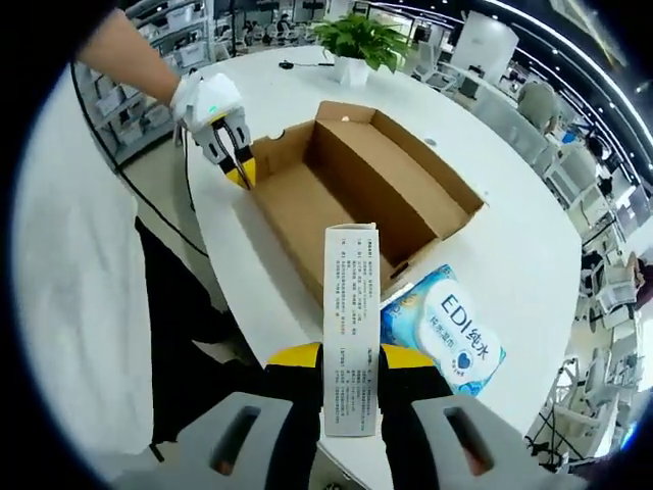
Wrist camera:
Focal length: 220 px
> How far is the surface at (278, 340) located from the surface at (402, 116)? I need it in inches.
27.6 in
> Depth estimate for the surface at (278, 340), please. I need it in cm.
25.6 cm
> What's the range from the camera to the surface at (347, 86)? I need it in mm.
666 mm
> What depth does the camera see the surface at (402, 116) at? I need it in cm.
58.5 cm
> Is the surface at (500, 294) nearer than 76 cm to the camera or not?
Yep
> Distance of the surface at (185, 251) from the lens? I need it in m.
1.002 m
